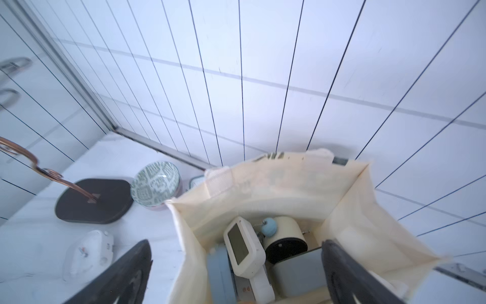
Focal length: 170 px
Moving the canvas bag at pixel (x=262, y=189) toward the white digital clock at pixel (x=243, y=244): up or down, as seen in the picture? Down
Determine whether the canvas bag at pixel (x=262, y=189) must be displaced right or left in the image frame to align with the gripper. Left
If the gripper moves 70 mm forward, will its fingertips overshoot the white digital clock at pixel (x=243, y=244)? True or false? False
